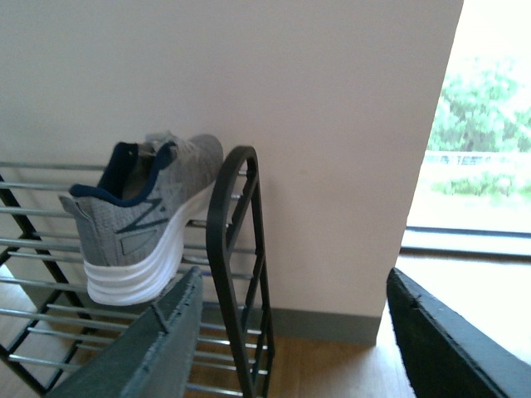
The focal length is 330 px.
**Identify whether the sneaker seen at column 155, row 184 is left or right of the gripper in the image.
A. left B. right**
A. left

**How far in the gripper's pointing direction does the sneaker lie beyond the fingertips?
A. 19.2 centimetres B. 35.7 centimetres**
A. 19.2 centimetres

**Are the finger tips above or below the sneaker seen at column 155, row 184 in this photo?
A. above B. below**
B. below

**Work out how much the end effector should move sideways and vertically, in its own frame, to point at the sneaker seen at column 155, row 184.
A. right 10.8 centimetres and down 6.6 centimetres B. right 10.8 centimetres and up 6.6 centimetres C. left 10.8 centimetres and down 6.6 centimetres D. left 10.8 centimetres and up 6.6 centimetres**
C. left 10.8 centimetres and down 6.6 centimetres

